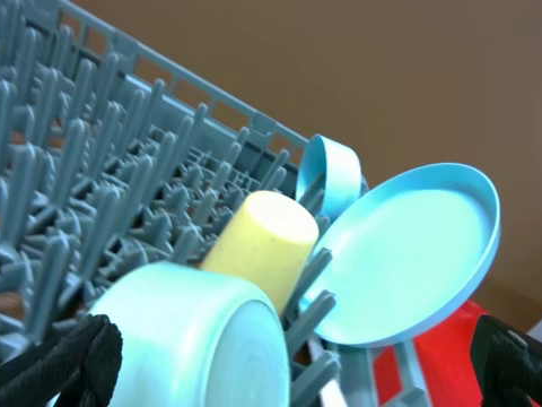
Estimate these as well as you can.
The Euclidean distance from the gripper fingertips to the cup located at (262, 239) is 0.141 m.
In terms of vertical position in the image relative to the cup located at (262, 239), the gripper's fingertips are further down.
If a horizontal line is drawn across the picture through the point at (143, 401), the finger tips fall above it.
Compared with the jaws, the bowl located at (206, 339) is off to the left.
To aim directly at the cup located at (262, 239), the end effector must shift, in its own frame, down.
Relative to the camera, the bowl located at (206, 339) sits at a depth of 0.138 m.
